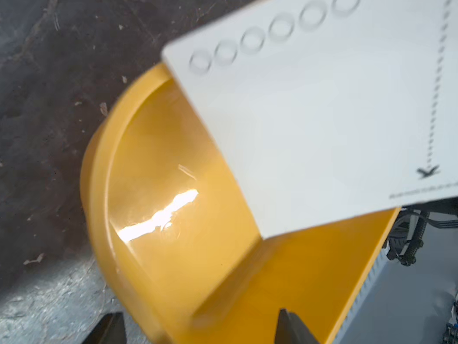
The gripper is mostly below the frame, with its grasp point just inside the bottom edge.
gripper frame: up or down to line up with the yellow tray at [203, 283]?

down

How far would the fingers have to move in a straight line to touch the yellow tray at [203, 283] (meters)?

0.094 m

